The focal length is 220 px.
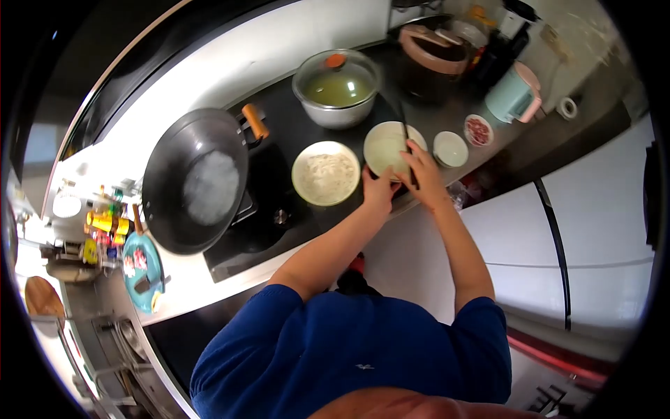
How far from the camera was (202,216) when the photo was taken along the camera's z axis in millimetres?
528

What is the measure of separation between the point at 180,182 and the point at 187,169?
0.055 m

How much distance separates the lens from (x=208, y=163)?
0.558m

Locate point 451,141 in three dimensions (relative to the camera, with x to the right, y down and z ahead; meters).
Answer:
(0.349, -0.162, 0.550)

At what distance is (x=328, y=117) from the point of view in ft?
1.656

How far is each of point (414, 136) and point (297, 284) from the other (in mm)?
414

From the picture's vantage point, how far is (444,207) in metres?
0.400

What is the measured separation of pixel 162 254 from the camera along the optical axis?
60.4 centimetres

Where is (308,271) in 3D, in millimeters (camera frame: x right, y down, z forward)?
(-42, 129, 350)

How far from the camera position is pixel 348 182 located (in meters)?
0.494

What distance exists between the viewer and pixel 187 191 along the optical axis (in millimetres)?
542

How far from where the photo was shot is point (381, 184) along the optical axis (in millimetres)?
445

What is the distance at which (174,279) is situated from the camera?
0.596 m

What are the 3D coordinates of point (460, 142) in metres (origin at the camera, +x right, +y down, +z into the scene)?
(0.378, -0.162, 0.544)

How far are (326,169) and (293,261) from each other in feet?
0.770
